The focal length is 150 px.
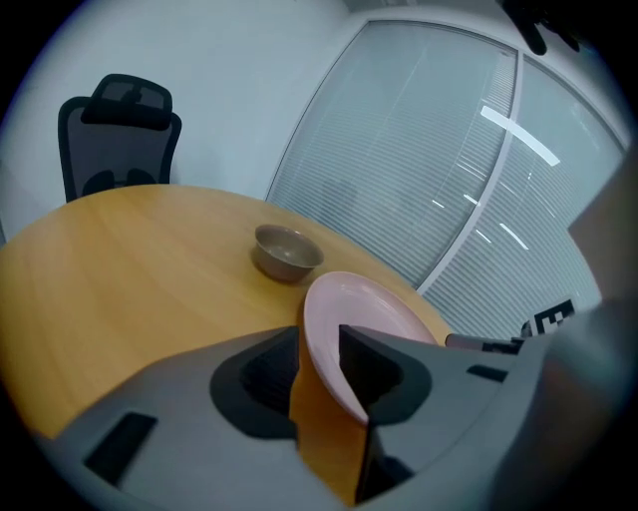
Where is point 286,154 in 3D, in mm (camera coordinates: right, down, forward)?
(-215, -646, 852)

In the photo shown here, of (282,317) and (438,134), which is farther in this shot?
(438,134)

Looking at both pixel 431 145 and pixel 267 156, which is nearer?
pixel 431 145

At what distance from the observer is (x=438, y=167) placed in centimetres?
46.2

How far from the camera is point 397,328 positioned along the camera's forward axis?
200 millimetres

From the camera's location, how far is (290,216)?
518 mm

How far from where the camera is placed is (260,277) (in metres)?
0.204

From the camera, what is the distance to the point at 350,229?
0.693 m

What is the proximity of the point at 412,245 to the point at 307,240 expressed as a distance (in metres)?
0.495

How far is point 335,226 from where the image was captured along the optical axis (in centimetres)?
73.3

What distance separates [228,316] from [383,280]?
38.6 centimetres

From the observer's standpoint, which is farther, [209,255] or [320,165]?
[320,165]

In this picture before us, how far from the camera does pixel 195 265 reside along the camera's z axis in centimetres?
15.8

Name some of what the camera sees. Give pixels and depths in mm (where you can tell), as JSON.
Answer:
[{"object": "bowl", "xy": [288, 252], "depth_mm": 262}, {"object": "plate", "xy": [364, 304]}]

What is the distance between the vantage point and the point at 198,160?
2.174 ft

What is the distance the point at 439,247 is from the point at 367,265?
0.335 metres

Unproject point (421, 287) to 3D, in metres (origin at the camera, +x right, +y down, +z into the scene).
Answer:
(0.405, 0.136, 0.526)

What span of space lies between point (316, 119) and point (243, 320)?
1.057m
